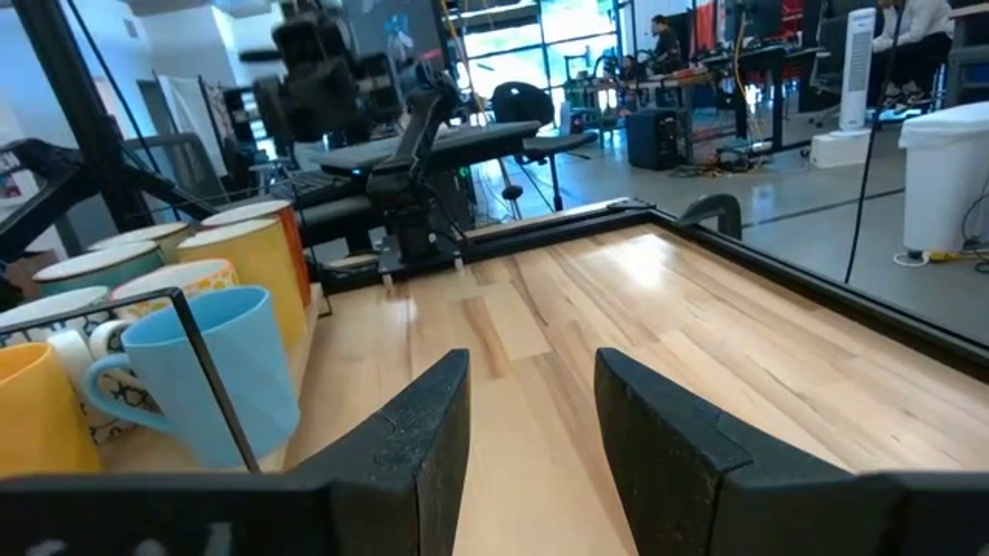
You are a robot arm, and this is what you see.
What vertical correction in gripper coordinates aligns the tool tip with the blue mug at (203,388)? Down by 10.1 centimeters.
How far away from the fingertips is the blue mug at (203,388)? 25.1 centimeters.
